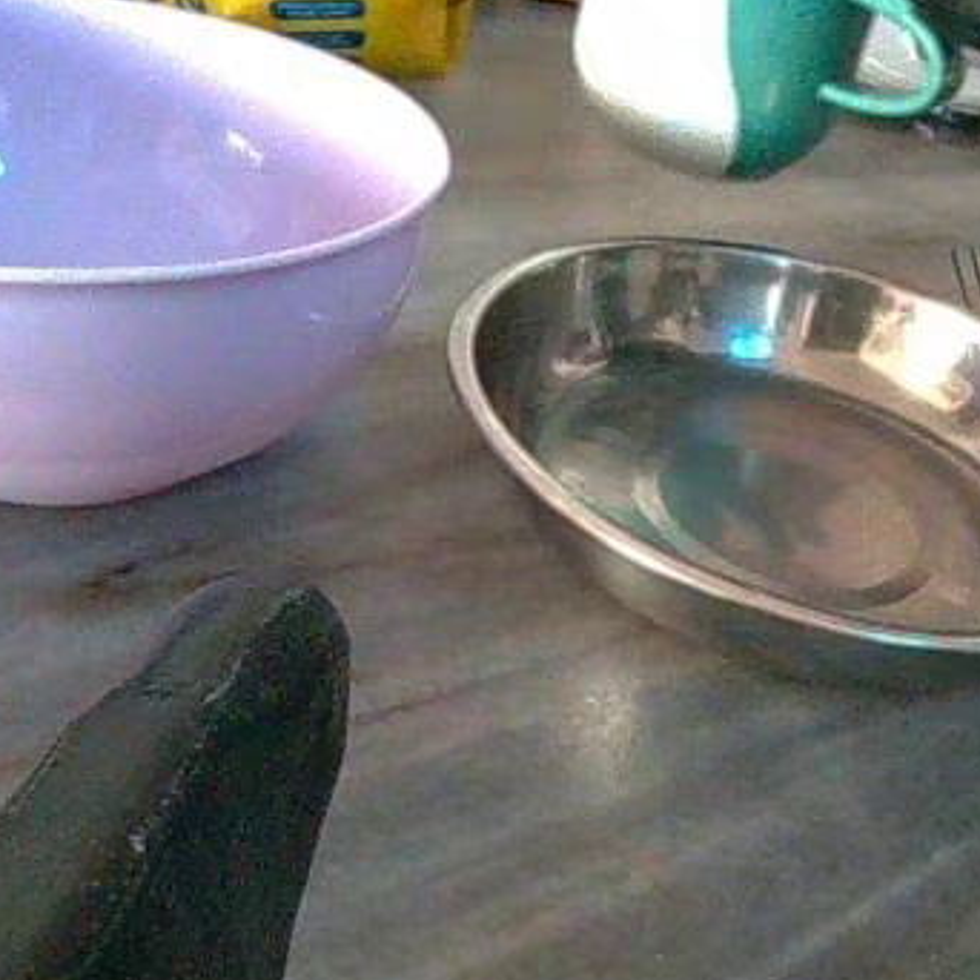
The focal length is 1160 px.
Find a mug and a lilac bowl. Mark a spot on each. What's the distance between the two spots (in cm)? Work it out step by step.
Mug: pixel (723, 7), depth ≈ 22.8 cm
Lilac bowl: pixel (53, 245), depth ≈ 23.0 cm
Gap across the image ≈ 14.2 cm
Depth gap = 23.0 - 22.8 = 0.2 cm
Straight-line distance = √(gap across the image² + depth gap²) = √(14.2² + 0.2²) = 14.2 cm
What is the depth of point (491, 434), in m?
0.198
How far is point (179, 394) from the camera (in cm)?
16.4
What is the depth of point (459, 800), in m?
0.174
